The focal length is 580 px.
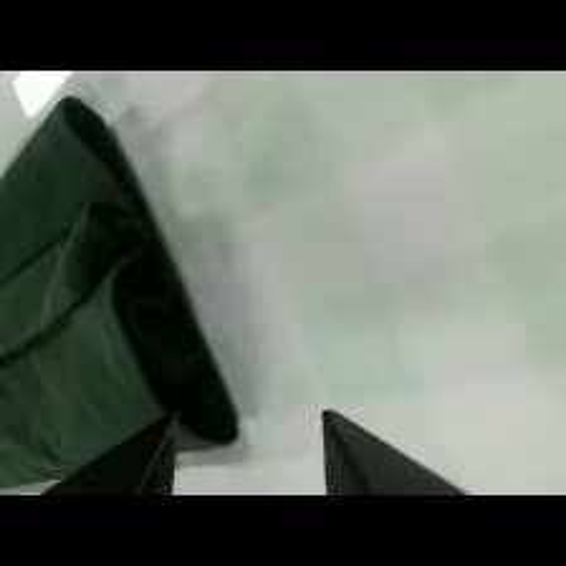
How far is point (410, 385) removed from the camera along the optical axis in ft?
0.731

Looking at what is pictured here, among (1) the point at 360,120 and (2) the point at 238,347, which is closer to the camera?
(1) the point at 360,120

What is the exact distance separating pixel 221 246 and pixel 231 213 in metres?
0.017

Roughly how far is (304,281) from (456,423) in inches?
3.19

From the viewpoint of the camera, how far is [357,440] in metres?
0.165

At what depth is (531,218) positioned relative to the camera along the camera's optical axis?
0.598ft

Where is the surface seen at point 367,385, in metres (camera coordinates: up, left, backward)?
(-0.029, -0.050, -0.235)

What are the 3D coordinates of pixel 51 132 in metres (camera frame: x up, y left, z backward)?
(0.091, 0.097, -0.292)

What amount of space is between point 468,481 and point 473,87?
0.456 feet

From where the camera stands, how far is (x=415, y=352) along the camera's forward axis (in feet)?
0.716

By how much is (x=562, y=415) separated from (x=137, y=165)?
0.213 meters

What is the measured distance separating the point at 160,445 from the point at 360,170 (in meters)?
0.123

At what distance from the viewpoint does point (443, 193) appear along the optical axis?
0.197 metres

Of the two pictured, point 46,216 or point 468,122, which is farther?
point 46,216

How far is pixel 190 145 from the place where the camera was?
10.33 inches

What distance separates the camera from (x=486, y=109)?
18.3cm

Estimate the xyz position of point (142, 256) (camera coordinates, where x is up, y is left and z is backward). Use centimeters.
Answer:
(2.8, 4.9, -27.5)

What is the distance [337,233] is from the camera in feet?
0.747

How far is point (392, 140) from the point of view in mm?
204

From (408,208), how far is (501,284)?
0.041m
